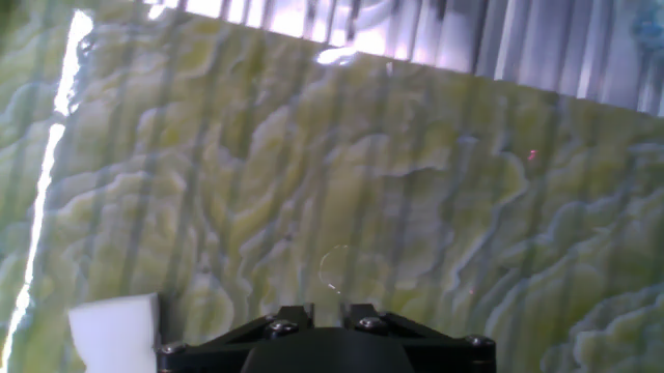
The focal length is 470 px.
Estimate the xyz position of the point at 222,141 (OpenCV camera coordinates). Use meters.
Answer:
(-0.105, -0.038, 0.437)

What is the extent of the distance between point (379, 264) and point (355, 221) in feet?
0.15

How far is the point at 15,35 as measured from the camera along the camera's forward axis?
436 millimetres

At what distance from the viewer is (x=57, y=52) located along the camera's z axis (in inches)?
17.17

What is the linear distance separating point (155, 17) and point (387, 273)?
322 mm

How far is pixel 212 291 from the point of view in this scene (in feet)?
1.42

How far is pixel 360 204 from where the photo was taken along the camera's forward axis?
437 millimetres

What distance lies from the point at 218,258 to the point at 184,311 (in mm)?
57

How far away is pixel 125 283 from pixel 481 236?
1.090 ft

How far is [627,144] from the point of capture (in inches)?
17.41

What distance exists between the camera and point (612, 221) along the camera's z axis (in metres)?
0.44

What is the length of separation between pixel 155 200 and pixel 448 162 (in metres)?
0.28

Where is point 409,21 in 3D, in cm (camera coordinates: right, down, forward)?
(7.0, -15.2, 44.3)

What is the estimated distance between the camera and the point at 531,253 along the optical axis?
43.8cm

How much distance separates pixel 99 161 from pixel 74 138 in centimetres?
3.1

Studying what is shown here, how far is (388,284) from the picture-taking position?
43.6cm

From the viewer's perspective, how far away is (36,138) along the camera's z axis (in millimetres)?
434

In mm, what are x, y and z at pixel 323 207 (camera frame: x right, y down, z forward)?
(-11, 24, 437)
